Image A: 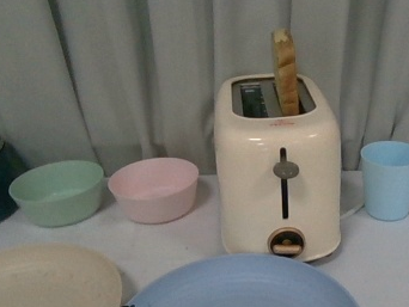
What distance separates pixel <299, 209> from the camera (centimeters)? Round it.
47 cm
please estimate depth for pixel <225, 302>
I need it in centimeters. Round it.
47 cm
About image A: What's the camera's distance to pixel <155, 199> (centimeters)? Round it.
61 cm
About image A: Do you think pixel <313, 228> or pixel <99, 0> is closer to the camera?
pixel <313, 228>
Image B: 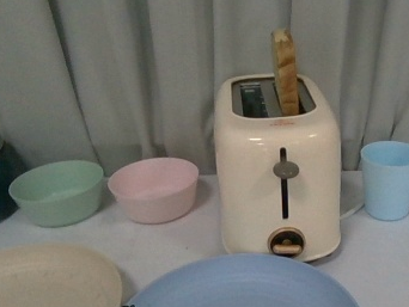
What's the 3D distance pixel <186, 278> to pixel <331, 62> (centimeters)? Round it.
32 cm
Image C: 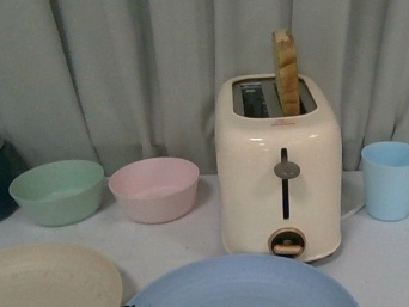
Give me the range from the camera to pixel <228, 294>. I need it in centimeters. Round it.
48 cm
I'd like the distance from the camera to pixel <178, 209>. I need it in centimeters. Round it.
63 cm
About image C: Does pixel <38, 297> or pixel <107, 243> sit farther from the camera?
pixel <107, 243>
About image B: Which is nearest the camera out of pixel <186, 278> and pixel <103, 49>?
pixel <186, 278>
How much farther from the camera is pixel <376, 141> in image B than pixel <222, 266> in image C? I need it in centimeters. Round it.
16 cm
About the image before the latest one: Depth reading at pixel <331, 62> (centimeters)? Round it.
60 cm
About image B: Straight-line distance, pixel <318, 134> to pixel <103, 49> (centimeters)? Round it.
33 cm
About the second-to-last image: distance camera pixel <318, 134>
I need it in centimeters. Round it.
46 cm
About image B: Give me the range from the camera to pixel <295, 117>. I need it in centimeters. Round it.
48 cm
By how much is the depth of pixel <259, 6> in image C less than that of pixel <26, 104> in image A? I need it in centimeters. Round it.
10 cm
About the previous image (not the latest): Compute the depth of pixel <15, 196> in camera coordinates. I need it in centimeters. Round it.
64 cm
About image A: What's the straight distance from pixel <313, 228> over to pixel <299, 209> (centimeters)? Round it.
3 cm
